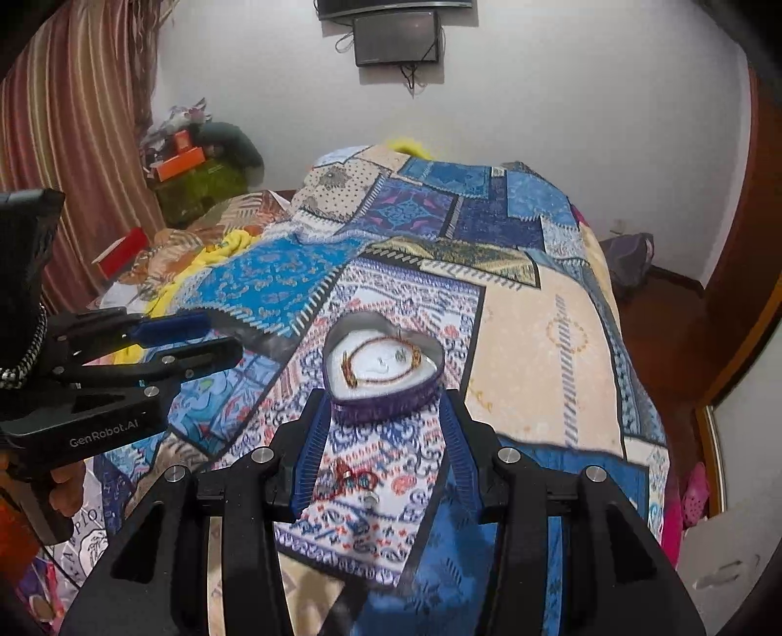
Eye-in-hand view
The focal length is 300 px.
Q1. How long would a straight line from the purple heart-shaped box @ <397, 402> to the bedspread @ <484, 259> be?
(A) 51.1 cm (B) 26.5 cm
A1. B

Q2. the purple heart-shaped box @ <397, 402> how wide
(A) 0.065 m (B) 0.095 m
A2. B

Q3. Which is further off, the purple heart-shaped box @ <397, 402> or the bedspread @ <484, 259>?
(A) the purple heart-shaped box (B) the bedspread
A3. B

